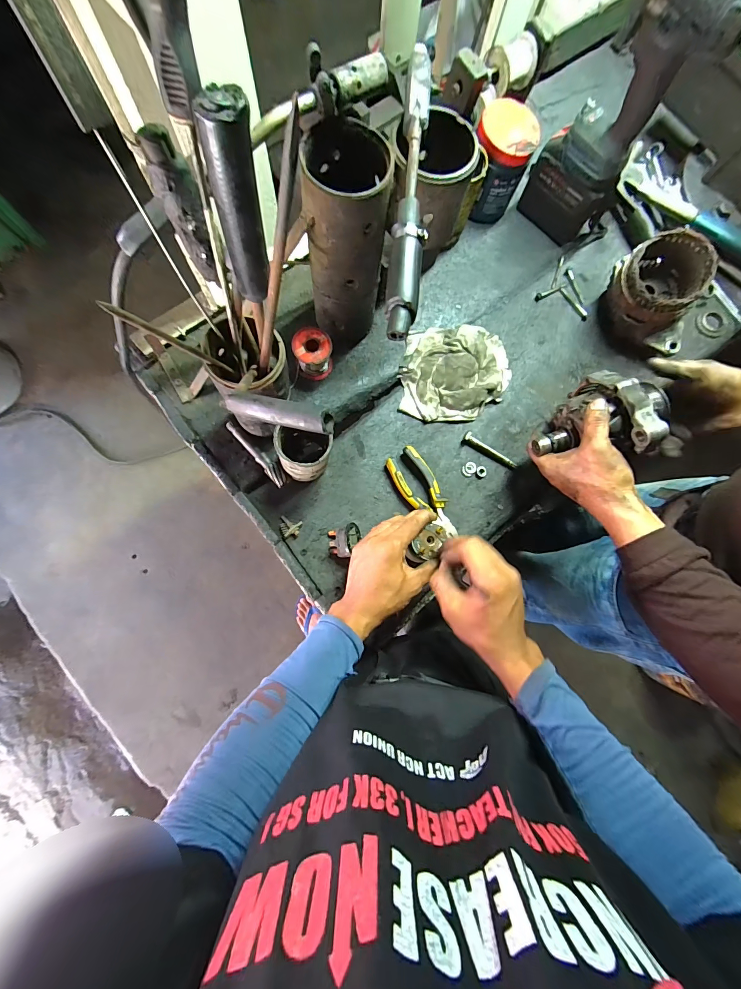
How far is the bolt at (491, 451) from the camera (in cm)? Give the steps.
Endpoints: (463, 435), (513, 470)
Physical size ~ 9.3 cm
Size in pixels = sqrt((513 - 463)**2 + (470 - 435)**2) = 61 px
Focal length ~ 350 px
Depth = focal length * physical size / size in pixels = 350 * 9.3 / 61 = 53.4 cm
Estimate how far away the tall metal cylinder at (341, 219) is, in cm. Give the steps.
Endpoints: (345, 115), (345, 351)
Physical size ~ 29.6 cm
Size in pixels = 351 - 115 = 236 px
Depth = focal length * physical size / size in pixels = 350 * 29.6 / 236 = 43.9 cm
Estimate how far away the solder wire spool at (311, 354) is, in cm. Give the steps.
Endpoints: (311, 327), (311, 381)
Physical size ~ 7.8 cm
Size in pixels = 381 - 327 = 54 px
Depth = focal length * physical size / size in pixels = 350 * 7.8 / 54 = 50.6 cm
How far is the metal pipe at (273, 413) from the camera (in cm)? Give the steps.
Endpoints: (225, 404), (334, 423)
Physical size ~ 7.6 cm
Size in pixels = sqrt((334 - 225)**2 + (423 - 404)**2) = 111 px
Depth = focal length * physical size / size in pixels = 350 * 7.6 / 111 = 24.0 cm
